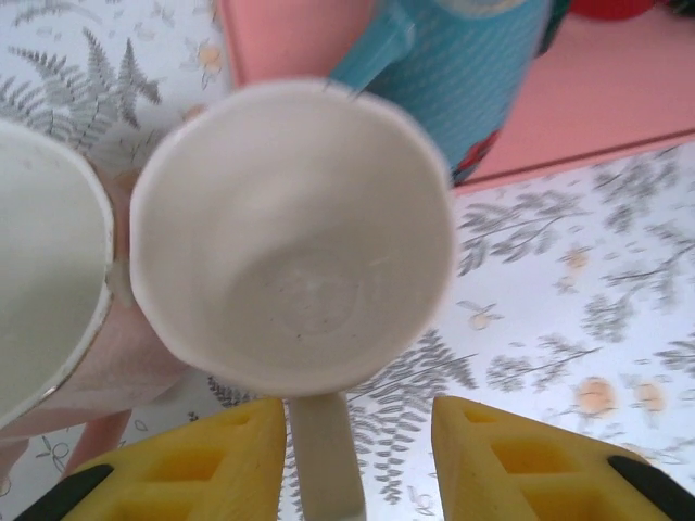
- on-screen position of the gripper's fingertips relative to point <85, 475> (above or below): above
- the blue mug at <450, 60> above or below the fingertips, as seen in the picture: above
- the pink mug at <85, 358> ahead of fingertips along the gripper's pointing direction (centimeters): 1.0
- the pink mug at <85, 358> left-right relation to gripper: left
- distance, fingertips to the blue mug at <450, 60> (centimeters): 12.2
